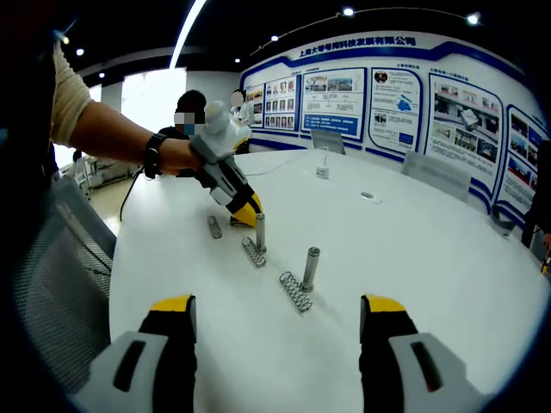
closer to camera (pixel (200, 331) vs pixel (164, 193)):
pixel (200, 331)
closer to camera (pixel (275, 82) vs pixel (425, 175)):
pixel (425, 175)
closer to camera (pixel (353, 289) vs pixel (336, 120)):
pixel (353, 289)
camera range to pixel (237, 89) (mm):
3809
